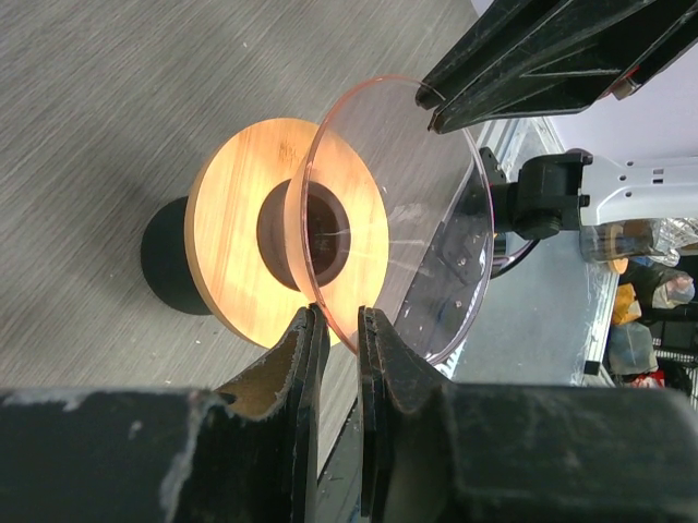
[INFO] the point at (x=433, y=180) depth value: 8.2 inches
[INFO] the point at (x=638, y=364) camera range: 118.7 inches
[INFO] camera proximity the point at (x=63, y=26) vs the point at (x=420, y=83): the point at (x=420, y=83)
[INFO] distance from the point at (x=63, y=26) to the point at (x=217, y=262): 8.5 inches
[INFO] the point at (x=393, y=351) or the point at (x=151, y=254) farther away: the point at (x=151, y=254)
